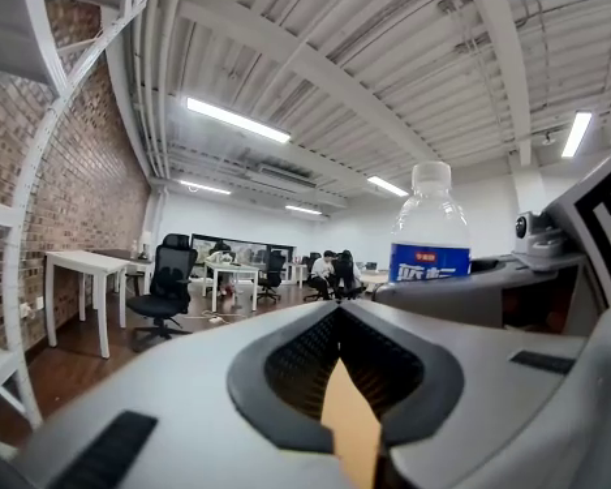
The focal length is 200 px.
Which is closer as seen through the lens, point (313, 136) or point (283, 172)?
point (313, 136)

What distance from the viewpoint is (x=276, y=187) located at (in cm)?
416.3

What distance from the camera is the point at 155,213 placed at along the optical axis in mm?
3683

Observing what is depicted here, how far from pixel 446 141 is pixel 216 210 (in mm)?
4558

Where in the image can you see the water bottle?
(430, 235)

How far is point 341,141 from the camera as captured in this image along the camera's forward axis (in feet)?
8.768

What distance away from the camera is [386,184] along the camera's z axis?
2.874 metres

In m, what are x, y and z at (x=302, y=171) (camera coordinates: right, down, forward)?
(-0.068, -1.467, 3.771)

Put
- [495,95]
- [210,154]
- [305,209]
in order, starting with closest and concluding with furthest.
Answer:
1. [495,95]
2. [210,154]
3. [305,209]

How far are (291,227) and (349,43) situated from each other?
13.110ft

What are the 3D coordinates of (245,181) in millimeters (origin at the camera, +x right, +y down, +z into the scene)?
(-1291, -1290, 3950)

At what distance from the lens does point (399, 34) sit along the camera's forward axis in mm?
928

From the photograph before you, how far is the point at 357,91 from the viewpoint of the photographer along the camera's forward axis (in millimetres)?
1531

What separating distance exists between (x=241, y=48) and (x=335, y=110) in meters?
1.270

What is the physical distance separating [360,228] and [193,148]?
3904mm

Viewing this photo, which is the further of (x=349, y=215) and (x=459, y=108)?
(x=349, y=215)

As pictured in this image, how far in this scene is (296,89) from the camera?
5.707 ft

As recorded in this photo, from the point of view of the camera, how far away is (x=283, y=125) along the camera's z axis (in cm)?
242.1
